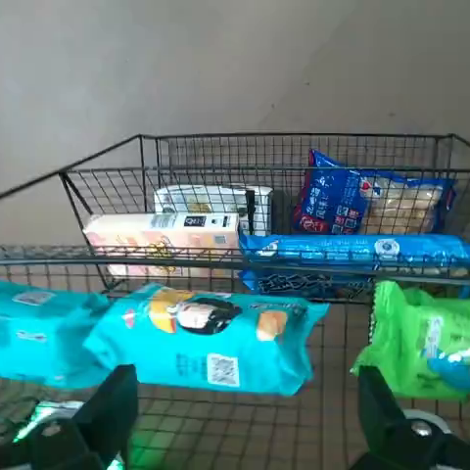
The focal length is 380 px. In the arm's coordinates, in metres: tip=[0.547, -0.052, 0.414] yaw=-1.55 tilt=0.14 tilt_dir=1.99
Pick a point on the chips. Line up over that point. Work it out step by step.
Chips: at (202, 332)
Where the gripper would land: (255, 356)
Error right in the picture ≈ -0.026 m
Error up in the picture ≈ 0.007 m
Picture right, in the arm's axes = (cos(yaw), sin(yaw)) = (cos(-1.55), sin(-1.55)) = (0.021, -1.000)
Picture up, in the arm's axes = (-sin(yaw), cos(yaw)) = (1.000, 0.021)
Move = error right · picture right + error up · picture up = -0.026 · (0.021, -1.000) + 0.007 · (1.000, 0.021) = (0.006, 0.026) m
Goal = tip + move = (0.547, -0.052) + (0.006, 0.026) = (0.553, -0.026) m
Distance to move = √(0.006² + 0.026²) = 0.027 m
Lined up before the move (within 0.02 m)? 0.027 ≥ 0.02, so no
